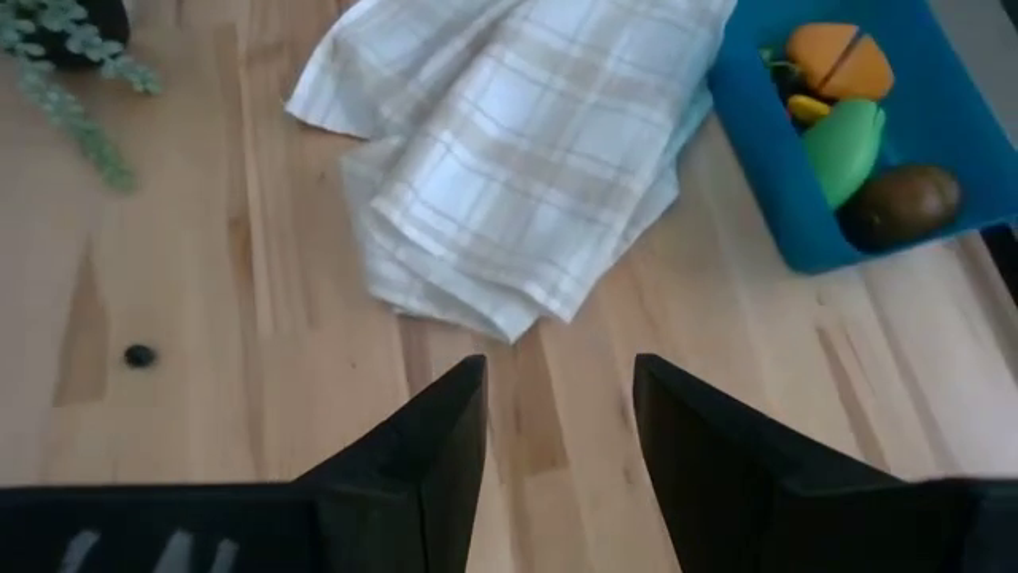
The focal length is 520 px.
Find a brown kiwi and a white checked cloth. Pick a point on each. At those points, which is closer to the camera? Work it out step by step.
Brown kiwi: at (907, 204), depth ~ 31.5 cm
White checked cloth: at (525, 102), depth ~ 35.4 cm
Comparison: 31.5 < 35.4
Answer: brown kiwi
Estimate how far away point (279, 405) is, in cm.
31.6
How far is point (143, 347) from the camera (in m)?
0.315
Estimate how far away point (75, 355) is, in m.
0.320
